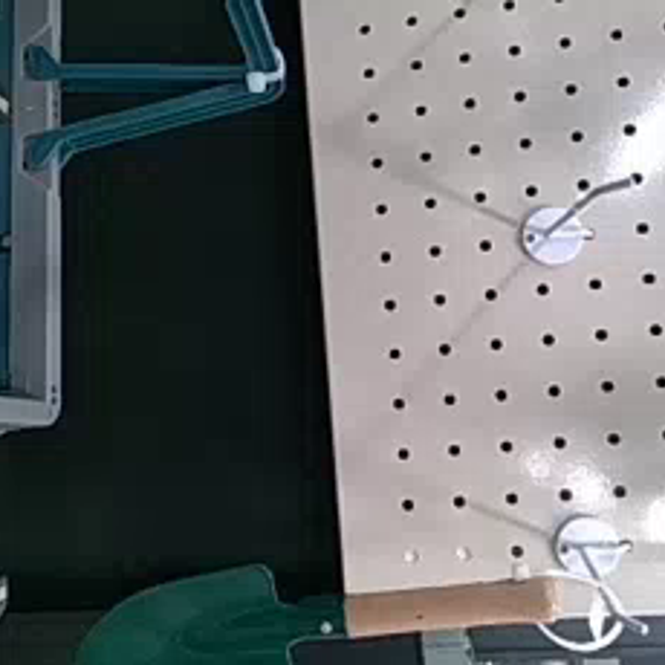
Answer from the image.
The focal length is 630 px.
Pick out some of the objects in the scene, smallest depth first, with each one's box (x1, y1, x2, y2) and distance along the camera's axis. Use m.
- white hook: [555, 515, 651, 636]; 0.337 m
- white hook: [520, 173, 642, 266]; 0.354 m

